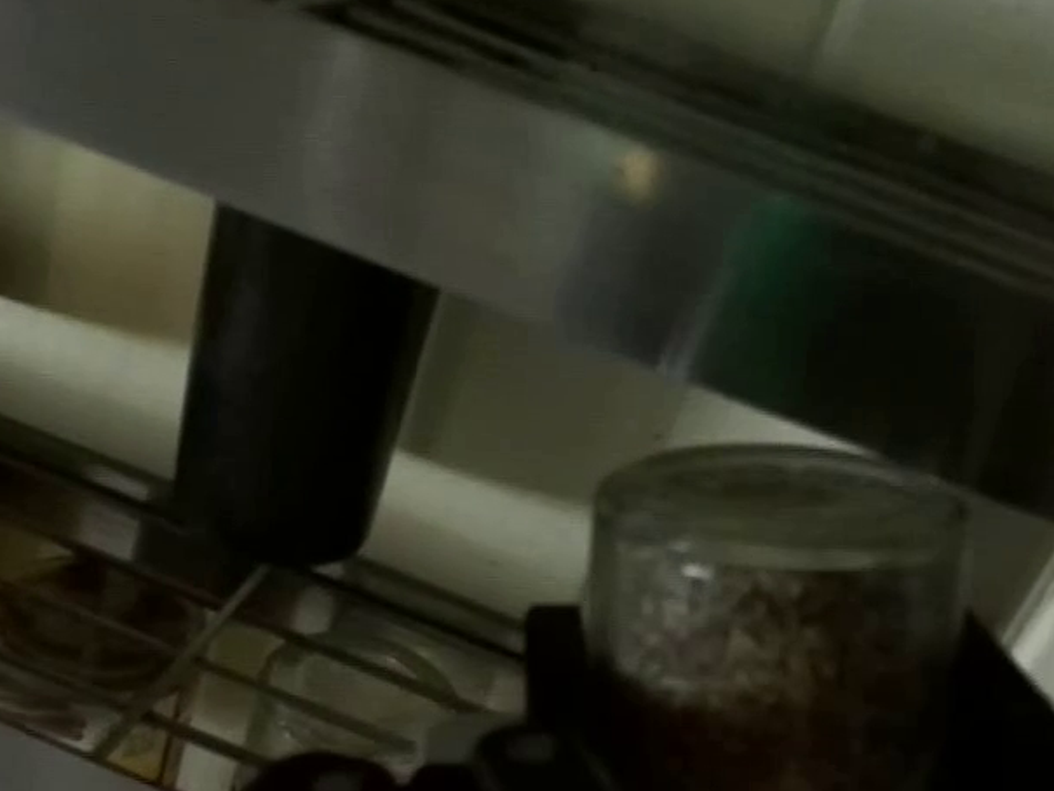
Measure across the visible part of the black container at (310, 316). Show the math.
Actual span ≈ 3.6 cm
Edge pixels: (191, 368), (398, 428)
Apparent span = sqrt((398 - 191)^2 + (428 - 368)^2) = 216 px
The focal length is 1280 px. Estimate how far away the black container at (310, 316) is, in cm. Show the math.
Distance = focal length * actual span / apparent span = 1280 * 3.6 / 216 = 21.3 cm
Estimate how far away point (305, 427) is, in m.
0.212
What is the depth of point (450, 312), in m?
0.247
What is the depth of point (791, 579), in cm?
13.5
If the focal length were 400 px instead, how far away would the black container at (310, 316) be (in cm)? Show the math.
Distance = focal length * actual span / apparent span = 400 * 3.6 / 216 = 6.7 cm
